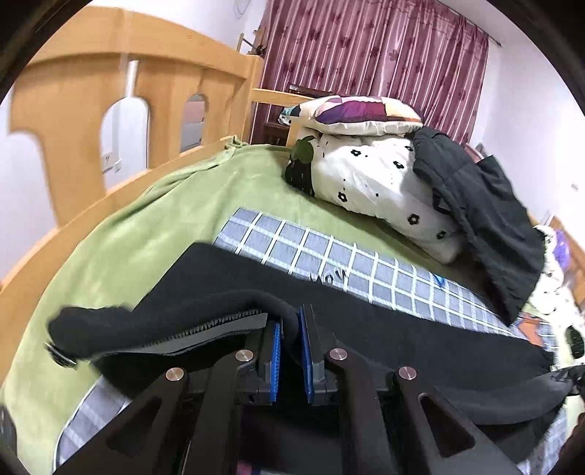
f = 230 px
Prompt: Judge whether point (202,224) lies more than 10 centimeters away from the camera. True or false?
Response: true

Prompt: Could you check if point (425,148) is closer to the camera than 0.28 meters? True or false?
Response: false

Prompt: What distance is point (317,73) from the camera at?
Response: Its depth is about 156.4 centimeters.

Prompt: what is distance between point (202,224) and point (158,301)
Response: Around 17.3 centimeters, point to point.

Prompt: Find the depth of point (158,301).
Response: Close to 22.2 centimeters.

